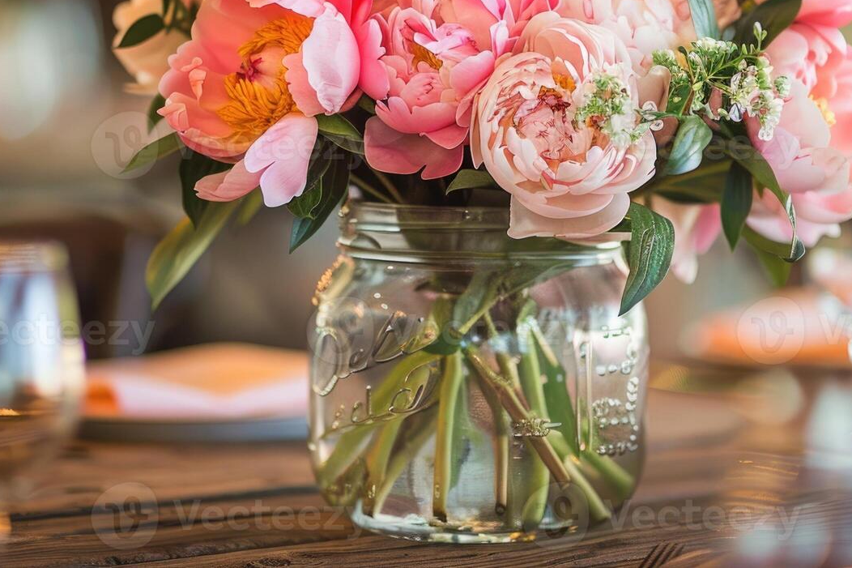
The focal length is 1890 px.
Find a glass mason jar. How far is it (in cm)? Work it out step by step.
Pixel: (474, 377)
Endpoints: (330, 268), (628, 495)
Apparent size = sqrt((628 - 330)^2 + (495 - 268)^2) = 375 px
True size: about 15.1 cm
Depth = focal length * true size / apparent size = 1890 * 15.1 / 375 = 76.1 cm
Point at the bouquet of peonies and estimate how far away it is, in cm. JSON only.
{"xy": [494, 57], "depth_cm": 71.4}
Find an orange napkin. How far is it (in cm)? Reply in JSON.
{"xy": [817, 335], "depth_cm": 123.5}
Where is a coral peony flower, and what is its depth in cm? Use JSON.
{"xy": [270, 66], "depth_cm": 72.8}
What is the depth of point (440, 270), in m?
0.760
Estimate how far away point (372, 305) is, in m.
0.773
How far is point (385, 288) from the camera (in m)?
0.772
